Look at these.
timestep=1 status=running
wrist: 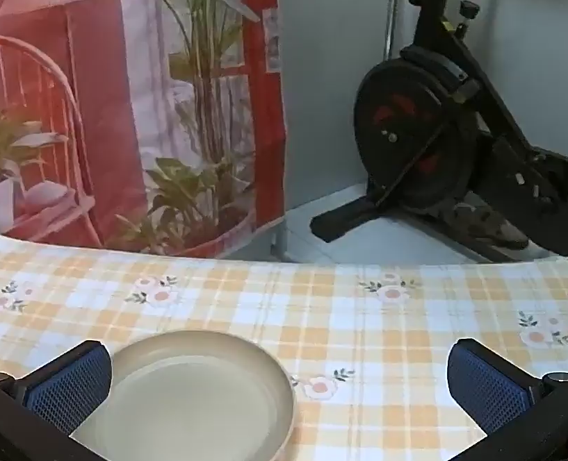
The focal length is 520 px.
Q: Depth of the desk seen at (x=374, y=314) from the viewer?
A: Approximately 0.554 m.
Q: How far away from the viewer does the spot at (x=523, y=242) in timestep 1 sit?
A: Approximately 1.481 m.
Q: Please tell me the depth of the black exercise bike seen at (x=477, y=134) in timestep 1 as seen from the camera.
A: Approximately 1.308 m.
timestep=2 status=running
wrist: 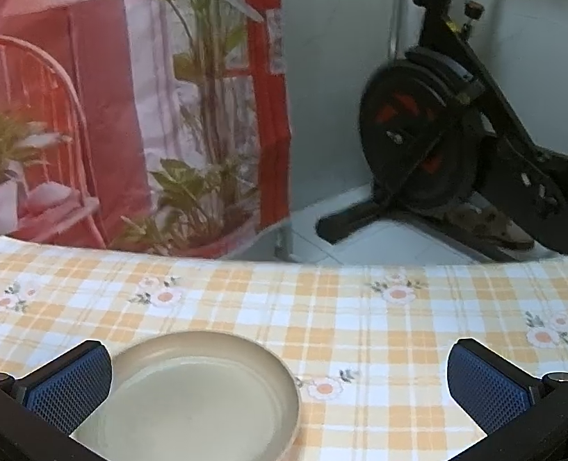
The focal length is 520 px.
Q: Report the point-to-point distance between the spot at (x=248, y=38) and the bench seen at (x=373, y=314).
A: Approximately 0.710 m.
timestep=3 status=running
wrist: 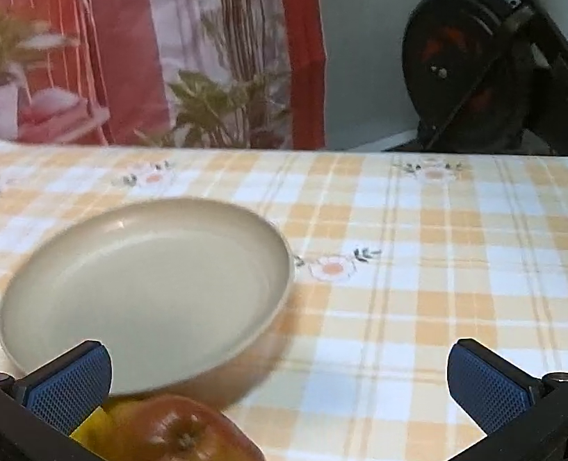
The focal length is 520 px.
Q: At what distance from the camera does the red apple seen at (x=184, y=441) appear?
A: Approximately 0.178 m.
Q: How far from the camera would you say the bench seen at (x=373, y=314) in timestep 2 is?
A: Approximately 0.553 m.
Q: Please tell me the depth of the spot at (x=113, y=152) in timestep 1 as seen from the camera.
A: Approximately 0.916 m.
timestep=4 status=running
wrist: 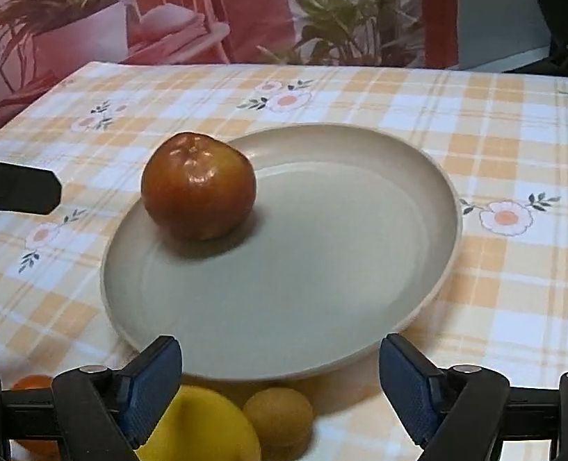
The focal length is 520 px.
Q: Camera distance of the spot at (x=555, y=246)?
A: Approximately 0.253 m.
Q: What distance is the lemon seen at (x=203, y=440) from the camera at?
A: Approximately 0.169 m.
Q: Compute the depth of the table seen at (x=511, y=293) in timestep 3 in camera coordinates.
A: Approximately 0.312 m.
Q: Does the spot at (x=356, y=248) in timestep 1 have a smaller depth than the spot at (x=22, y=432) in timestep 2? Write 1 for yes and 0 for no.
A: 0
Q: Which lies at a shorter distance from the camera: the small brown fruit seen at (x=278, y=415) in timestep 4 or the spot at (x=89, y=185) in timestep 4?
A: The small brown fruit seen at (x=278, y=415) in timestep 4.
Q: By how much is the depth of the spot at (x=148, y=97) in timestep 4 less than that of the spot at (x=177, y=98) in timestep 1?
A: 0.464 m.
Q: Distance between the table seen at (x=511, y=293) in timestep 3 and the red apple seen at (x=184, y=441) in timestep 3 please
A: Approximately 0.231 m.
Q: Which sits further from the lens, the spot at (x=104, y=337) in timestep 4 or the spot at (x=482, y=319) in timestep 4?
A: The spot at (x=104, y=337) in timestep 4.
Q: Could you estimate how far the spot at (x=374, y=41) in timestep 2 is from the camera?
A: Approximately 1.645 m.
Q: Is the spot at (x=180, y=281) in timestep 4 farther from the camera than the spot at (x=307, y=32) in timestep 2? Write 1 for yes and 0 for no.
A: 0
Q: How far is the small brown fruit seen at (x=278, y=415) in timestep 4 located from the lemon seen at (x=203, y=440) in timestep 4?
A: Approximately 0.035 m.
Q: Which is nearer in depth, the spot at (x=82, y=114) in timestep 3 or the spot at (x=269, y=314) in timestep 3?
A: The spot at (x=269, y=314) in timestep 3.
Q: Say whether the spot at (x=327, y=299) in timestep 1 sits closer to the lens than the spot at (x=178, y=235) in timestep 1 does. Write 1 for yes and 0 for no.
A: 1
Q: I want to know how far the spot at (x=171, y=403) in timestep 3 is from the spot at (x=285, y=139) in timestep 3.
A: Approximately 0.961 m.
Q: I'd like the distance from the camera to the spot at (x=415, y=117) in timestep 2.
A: Approximately 1.429 m.
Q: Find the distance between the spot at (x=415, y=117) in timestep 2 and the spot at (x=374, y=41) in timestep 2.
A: Approximately 0.387 m.
